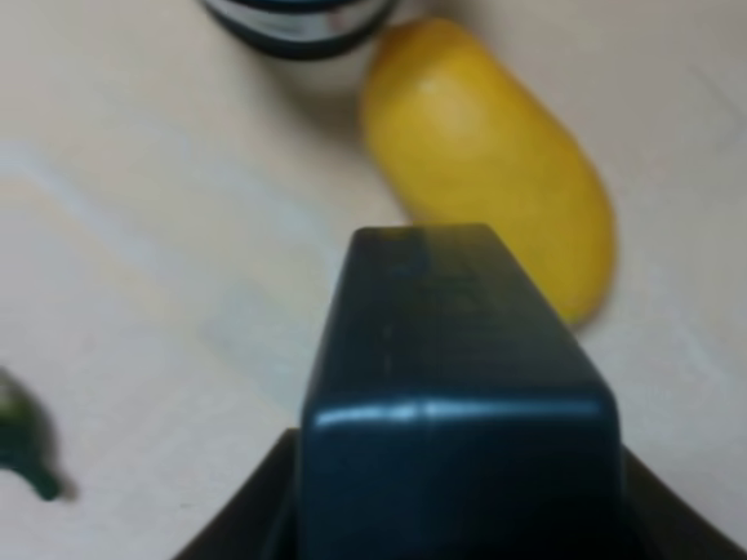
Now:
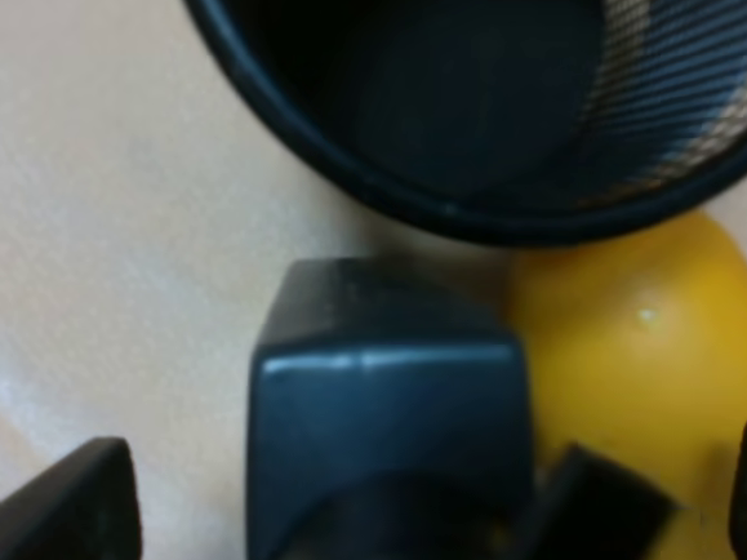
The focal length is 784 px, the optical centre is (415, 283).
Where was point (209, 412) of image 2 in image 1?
[215, 210]
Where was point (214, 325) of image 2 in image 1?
[212, 153]
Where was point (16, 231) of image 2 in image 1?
[84, 104]
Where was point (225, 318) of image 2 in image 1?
[217, 148]
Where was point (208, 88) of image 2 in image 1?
[190, 3]
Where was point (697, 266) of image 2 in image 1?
[467, 52]
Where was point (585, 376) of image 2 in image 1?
[415, 123]
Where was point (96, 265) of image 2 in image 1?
[134, 121]
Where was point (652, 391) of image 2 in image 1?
[449, 123]
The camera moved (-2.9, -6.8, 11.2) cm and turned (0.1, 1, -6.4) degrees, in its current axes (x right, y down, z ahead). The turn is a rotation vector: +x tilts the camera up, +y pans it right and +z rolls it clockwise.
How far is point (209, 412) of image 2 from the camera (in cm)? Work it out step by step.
Match in image 1: (215, 210)
Lens distortion: small
Without the rotation = (215, 210) rotated by (-0.1, -1, 6.4) degrees = (210, 188)
Parallax in y = 188 − 412 = -224 px
Pixels from centre = 188 − 283 = -95 px
Depth = (focal length × move down − pixels from centre × move ahead) / parallax = (784 × (-6.8) − (-95) × 11.2) / (-224) = (-5331.2 − (-1064)) / (-224) = -4267.2 / (-224) = 19.1 cm
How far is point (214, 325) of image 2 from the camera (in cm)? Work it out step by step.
Match in image 1: (212, 153)
Lens distortion: small
Without the rotation = (212, 153) rotated by (-0.1, -1, 6.4) degrees = (213, 131)
Parallax in y = 131 − 325 = -194 px
Pixels from centre = 131 − 283 = -152 px
Depth = (focal length × move down − pixels from centre × move ahead) / parallax = (784 × (-6.8) − (-152) × 11.2) / (-194) = (-5331.2 − (-1702.4)) / (-194) = -3628.8 / (-194) = 18.7 cm
